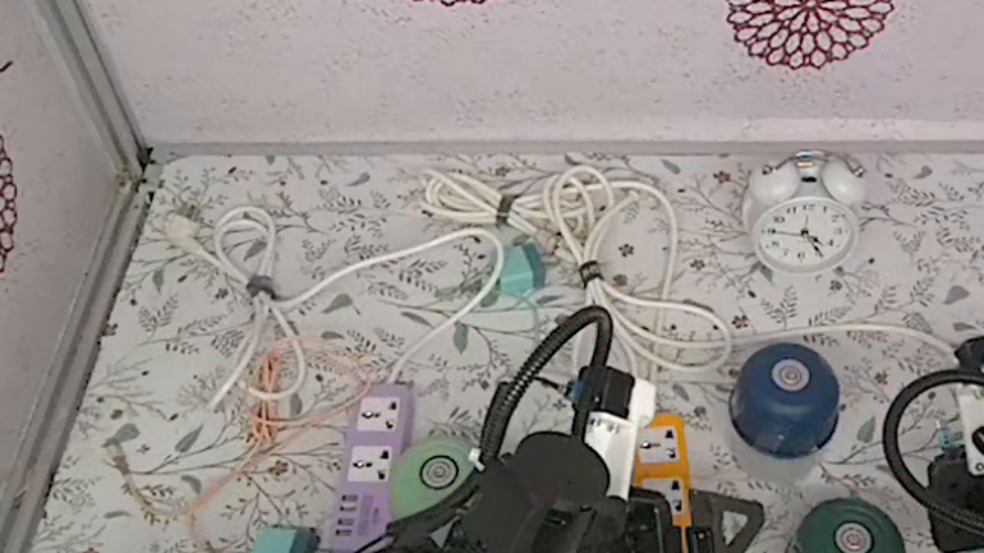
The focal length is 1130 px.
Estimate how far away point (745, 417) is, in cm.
93.3
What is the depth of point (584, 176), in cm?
116.8
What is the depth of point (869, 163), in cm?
123.7
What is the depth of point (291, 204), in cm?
119.2
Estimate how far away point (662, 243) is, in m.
1.15
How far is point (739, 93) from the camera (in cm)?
123.9
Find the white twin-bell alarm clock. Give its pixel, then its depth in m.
(803, 225), 1.084 m
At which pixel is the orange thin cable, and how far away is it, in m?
(294, 385), 1.046 m
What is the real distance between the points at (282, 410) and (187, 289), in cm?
19.0
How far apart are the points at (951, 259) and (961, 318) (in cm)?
7.3
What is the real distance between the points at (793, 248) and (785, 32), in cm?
24.1
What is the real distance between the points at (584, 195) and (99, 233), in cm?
53.9
